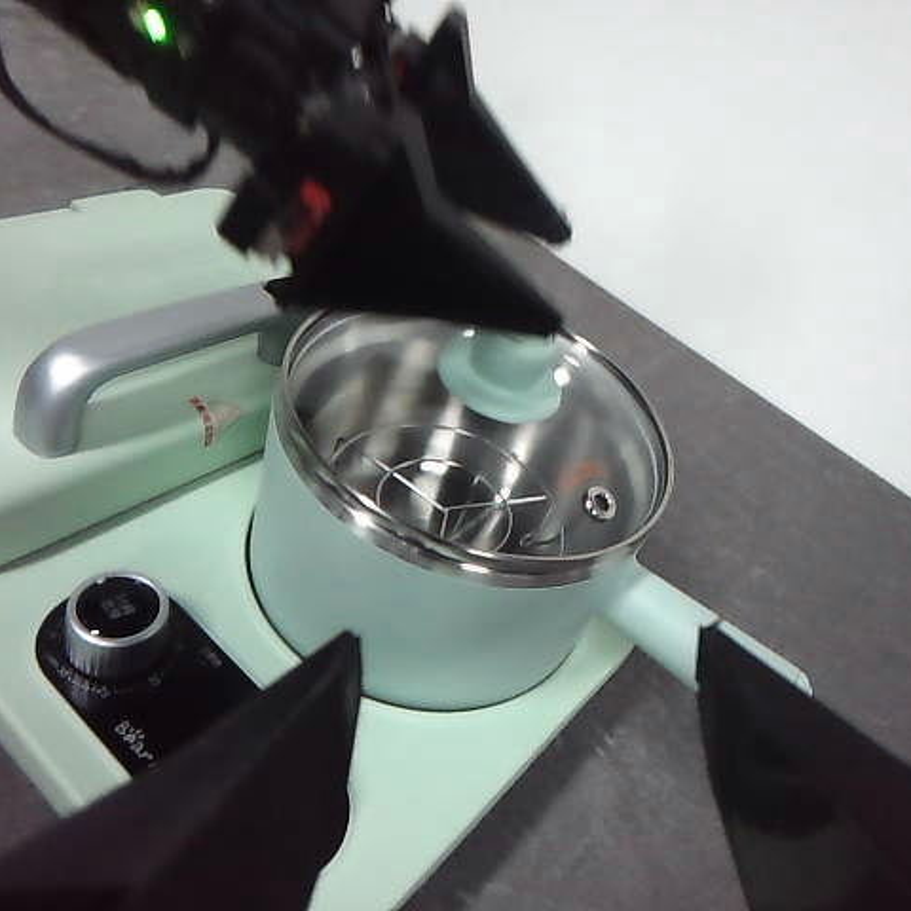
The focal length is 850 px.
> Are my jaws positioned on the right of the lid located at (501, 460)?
Yep.
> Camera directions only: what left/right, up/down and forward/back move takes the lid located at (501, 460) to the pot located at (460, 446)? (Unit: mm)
Left: 19 mm, up: 6 mm and back: 0 mm.
